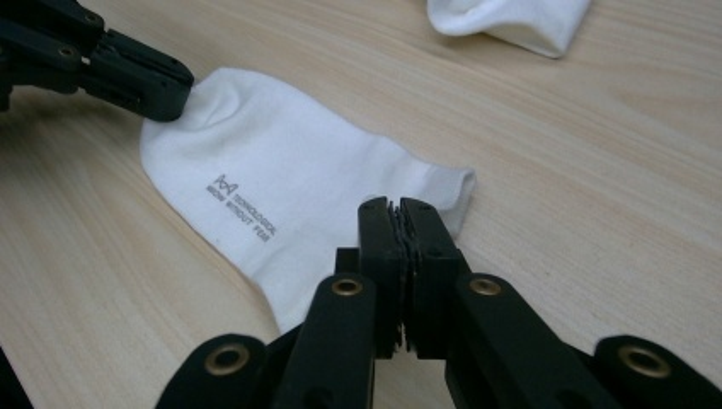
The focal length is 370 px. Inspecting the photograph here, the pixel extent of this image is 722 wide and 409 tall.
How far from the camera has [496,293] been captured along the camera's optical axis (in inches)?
2.63

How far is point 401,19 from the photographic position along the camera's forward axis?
0.216 meters

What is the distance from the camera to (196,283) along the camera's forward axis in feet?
0.487

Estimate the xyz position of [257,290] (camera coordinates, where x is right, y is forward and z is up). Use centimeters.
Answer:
(-4.0, 14.4, -3.4)

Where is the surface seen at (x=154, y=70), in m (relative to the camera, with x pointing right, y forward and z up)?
(-0.101, 0.179, 0.065)

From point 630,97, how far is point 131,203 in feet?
0.775

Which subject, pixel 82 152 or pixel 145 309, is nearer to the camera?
pixel 145 309

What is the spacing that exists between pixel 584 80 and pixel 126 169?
22.9cm

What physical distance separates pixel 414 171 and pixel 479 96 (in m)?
0.058

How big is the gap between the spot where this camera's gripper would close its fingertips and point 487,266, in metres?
0.049

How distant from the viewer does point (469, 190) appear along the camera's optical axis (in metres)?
0.149

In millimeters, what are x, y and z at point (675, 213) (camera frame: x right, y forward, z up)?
(119, 139, -4)

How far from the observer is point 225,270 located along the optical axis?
0.150 meters

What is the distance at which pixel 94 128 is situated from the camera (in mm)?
202

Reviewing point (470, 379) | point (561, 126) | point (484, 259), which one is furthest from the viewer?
point (561, 126)

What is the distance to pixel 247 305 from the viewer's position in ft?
0.463

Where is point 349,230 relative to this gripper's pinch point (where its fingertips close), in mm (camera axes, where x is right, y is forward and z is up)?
(-13, 37, -4)

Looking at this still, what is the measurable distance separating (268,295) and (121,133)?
131 millimetres

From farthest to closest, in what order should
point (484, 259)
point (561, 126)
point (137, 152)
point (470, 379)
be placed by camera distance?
1. point (137, 152)
2. point (561, 126)
3. point (484, 259)
4. point (470, 379)

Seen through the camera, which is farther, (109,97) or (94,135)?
(94,135)

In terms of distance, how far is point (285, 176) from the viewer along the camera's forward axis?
0.168 m

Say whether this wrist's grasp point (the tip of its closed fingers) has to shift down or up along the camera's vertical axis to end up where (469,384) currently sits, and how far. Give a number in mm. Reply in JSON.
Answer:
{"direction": "down", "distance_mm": 24}

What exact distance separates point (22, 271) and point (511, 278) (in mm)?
205

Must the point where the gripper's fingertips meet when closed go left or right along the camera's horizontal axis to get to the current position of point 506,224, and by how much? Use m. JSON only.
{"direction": "right", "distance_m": 0.048}

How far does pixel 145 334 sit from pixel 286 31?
180 mm

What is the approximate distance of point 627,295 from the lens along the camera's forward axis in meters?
0.126

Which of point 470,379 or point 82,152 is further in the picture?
point 82,152
